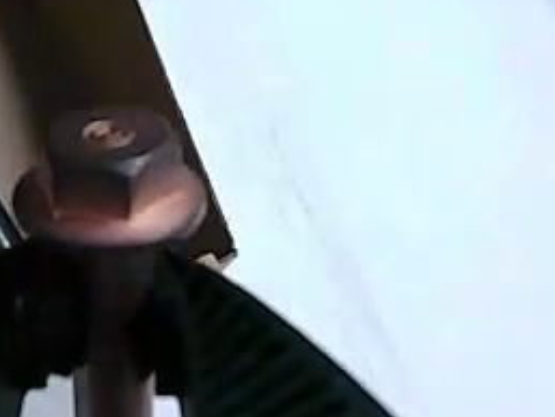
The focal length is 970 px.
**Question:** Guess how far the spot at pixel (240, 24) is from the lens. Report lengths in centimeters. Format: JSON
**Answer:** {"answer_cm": 37.4}

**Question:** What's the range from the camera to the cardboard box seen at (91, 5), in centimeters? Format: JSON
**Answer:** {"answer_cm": 30.6}

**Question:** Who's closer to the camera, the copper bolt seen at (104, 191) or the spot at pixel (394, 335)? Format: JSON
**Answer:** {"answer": "copper bolt seen at (104, 191)"}

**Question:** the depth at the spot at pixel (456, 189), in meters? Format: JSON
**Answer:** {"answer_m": 0.377}

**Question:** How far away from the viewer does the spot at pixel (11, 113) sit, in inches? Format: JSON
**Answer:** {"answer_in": 12.6}

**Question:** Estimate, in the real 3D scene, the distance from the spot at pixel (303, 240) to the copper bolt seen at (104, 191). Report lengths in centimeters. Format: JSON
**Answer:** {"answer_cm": 24.2}

